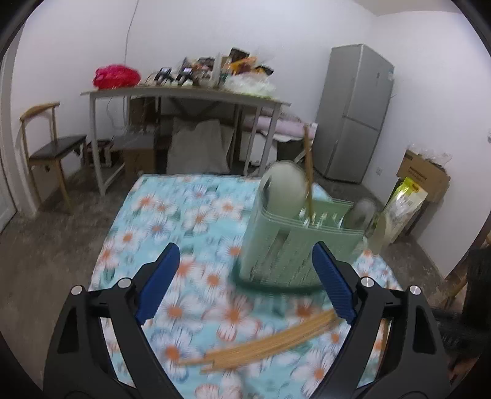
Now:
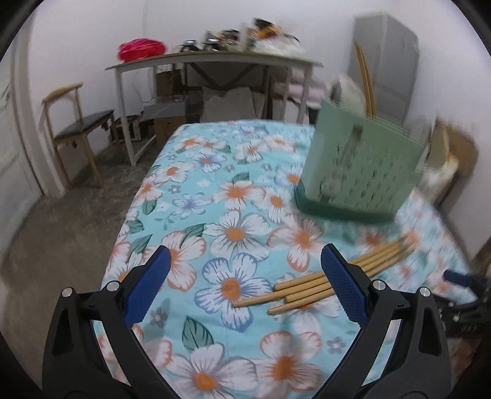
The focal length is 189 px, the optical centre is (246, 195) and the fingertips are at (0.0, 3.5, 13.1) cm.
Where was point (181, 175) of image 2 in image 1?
[135, 244]
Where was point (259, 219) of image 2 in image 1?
[195, 299]
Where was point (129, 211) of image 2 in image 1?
[93, 274]
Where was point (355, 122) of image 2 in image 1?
[280, 228]
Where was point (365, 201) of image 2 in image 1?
[298, 280]
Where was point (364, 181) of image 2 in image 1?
[294, 267]
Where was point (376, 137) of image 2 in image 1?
[304, 237]
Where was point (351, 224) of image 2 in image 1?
[284, 297]
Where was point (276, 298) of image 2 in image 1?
[207, 361]
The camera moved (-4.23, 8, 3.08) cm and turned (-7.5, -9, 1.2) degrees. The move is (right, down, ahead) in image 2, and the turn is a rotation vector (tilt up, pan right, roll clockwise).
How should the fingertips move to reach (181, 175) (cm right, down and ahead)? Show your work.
Match in image 1: (135, 244)
Lens distortion: too large to triangulate
Depth by eye ≈ 27.9 cm
Right of the camera ≈ -10.1 cm
Down from the camera ≈ -3.1 cm
Offset = (right, down, depth) - fingertips = (-10.1, -3.1, 27.9) - (0.0, 3.5, 13.1) = (-10.1, -6.6, 14.8) cm
Between the fingers? no
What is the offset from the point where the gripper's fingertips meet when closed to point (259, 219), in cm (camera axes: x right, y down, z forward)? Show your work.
Match in image 1: (195, 299)
Lens distortion: too large to triangulate
Depth by eye ≈ 20.8 cm
Right of the camera = (x - centre x) · depth / focal length = (259 - 246) · 20.8 / 189 = 1.4 cm
Down from the camera = (y - centre y) · depth / focal length = (219 - 195) · 20.8 / 189 = 2.6 cm
Offset = (right, down, depth) - fingertips = (1.4, 2.6, 20.8) - (0.0, 3.5, 13.1) = (1.4, -0.9, 7.7) cm
Between the fingers? no
